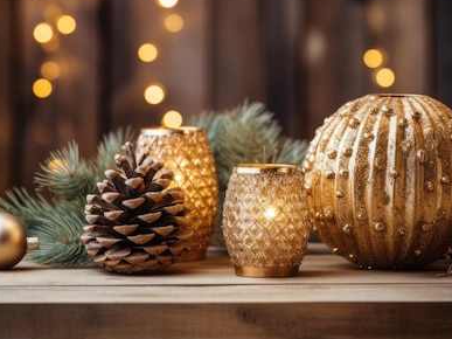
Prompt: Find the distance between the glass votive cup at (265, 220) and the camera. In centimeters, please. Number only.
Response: 90.5

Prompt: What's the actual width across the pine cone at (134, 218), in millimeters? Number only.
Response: 69

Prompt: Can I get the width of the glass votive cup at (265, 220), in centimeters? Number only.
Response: 6.3

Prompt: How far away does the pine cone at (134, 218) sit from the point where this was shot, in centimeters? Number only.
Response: 92.0

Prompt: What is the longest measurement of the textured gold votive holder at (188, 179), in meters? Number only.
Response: 0.103

